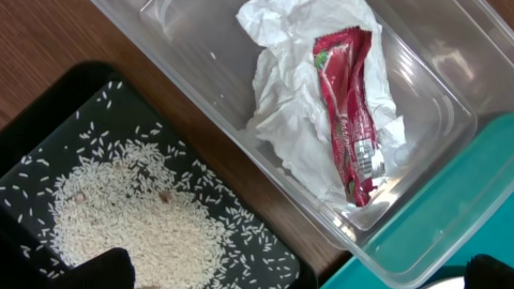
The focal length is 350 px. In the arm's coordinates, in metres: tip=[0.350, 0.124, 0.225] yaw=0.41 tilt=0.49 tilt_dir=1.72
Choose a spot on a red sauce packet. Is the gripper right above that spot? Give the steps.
Red sauce packet: at (341, 47)
Spot straight below the gripper: (266, 184)
Offset right in the picture ≈ 0.053 m
Offset up in the picture ≈ 0.113 m
Picture right, in the arm's axes = (cos(yaw), sin(yaw)) = (cos(0.41), sin(0.41)) = (0.917, 0.399)
Picture up, in the arm's axes = (-sin(yaw), cos(yaw)) = (-0.399, 0.917)
Move = offset right × picture right + offset up × picture up = 0.053 × (0.917, 0.399) + 0.113 × (-0.399, 0.917) = (0.004, 0.125) m
New position = tip + move = (0.350, 0.124) + (0.004, 0.125) = (0.354, 0.249) m
Length of the move = √(0.004² + 0.125²) = 0.125 m
Lined up (within 0.02 m)? 0.125 ≥ 0.02, so no
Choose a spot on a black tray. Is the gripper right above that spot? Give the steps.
Black tray: at (36, 145)
Spot straight below the gripper: (266, 184)
Offset right in the picture ≈ -0.199 m
Offset up in the picture ≈ 0.034 m
Picture right, in the arm's axes = (cos(yaw), sin(yaw)) = (cos(0.41), sin(0.41)) = (0.917, 0.399)
Picture up, in the arm's axes = (-sin(yaw), cos(yaw)) = (-0.399, 0.917)
Move = offset right × picture right + offset up × picture up = -0.199 × (0.917, 0.399) + 0.034 × (-0.399, 0.917) = (-0.196, -0.048) m
New position = tip + move = (0.350, 0.124) + (-0.196, -0.048) = (0.154, 0.076) m
Length of the move = √((-0.196)² + (-0.048)²) = 0.202 m
Lined up (within 0.02 m)? 0.202 ≥ 0.02, so no
